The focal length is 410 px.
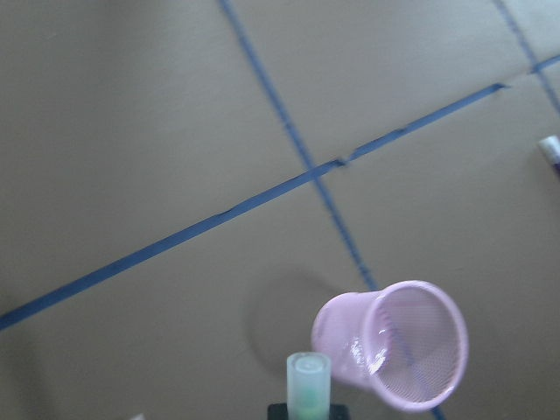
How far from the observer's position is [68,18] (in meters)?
0.390

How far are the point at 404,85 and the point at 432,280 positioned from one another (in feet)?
0.735

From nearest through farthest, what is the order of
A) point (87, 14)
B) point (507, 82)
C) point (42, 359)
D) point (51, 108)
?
point (42, 359), point (51, 108), point (87, 14), point (507, 82)

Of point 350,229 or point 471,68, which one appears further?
point 471,68

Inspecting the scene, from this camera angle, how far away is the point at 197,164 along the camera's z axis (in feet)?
1.278

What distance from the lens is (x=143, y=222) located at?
36.4cm

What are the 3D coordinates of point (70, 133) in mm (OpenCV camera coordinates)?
(-189, -71, 366)

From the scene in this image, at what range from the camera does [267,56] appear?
0.435 metres

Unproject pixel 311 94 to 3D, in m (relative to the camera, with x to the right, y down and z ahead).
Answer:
(0.034, -0.127, 0.438)

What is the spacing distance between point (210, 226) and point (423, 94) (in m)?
0.294

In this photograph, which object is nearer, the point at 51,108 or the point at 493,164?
the point at 51,108

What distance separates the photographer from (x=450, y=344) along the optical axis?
327mm

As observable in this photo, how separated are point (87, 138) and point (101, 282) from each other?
13.1 centimetres

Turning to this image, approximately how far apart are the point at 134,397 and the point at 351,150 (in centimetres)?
30.9

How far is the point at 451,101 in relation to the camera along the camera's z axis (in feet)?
1.586

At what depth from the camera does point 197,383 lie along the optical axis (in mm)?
343

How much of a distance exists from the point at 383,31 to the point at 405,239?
0.248 metres

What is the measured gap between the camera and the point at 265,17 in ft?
1.461

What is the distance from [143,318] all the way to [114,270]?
4.8 centimetres

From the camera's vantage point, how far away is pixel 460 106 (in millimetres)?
486

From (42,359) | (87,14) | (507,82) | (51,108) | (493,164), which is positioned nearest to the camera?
(42,359)

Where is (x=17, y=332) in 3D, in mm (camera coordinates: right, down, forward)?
(-207, 95, 319)
